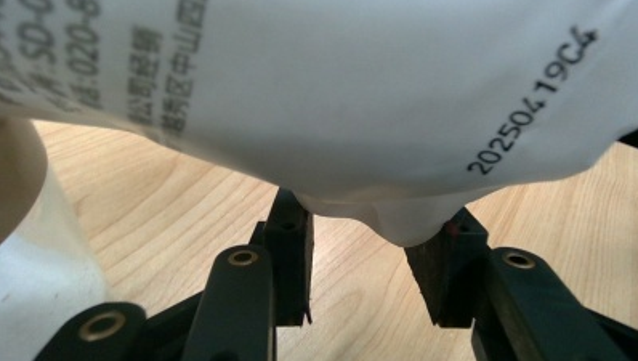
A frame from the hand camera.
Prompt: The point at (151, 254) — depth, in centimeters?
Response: 15.2 cm.

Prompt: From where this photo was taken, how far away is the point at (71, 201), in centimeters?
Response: 17.0 cm.

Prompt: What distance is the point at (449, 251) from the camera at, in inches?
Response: 2.9 in.

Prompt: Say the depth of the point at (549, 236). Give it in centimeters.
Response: 19.1 cm.

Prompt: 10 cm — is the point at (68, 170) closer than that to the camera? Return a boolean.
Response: False

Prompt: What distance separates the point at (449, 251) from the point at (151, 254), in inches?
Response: 5.1 in.

